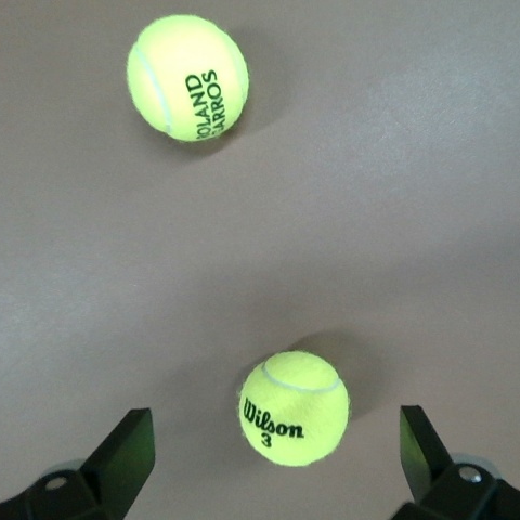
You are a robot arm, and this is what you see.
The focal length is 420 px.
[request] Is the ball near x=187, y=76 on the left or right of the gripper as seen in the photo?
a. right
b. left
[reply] b
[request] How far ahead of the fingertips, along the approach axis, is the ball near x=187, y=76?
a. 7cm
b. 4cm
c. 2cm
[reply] a
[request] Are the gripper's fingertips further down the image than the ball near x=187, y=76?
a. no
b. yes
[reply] b
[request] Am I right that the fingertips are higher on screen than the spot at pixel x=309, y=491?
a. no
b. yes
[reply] b
